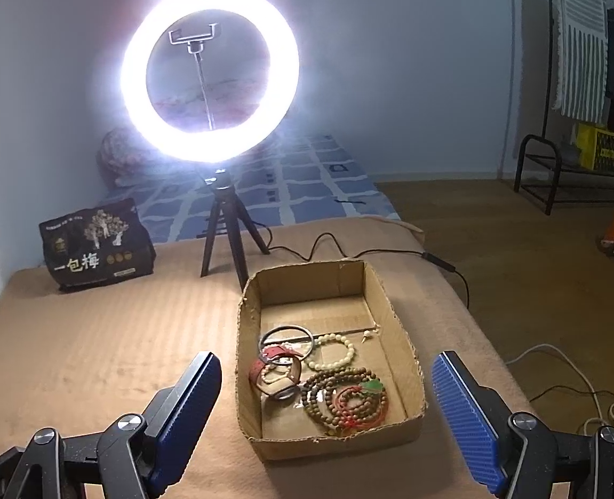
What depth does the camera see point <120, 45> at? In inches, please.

Approx. 47.0in.

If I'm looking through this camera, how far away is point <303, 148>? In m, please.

Approx. 1.375m.

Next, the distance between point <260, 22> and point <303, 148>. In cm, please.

Approx. 103.6cm.

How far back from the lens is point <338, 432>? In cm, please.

Approx. 29.3cm.

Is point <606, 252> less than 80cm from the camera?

No.

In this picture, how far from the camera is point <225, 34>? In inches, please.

Approx. 14.4in.

